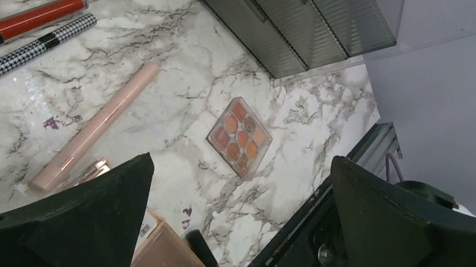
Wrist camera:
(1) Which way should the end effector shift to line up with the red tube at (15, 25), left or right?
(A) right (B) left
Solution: B
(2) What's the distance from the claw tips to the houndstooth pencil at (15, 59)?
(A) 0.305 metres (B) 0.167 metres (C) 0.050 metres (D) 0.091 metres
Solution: B
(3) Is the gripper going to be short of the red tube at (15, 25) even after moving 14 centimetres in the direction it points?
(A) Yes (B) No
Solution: B
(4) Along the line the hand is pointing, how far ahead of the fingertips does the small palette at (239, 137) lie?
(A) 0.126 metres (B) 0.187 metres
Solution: A
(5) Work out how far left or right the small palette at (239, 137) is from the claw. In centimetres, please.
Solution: 1.0 centimetres to the left
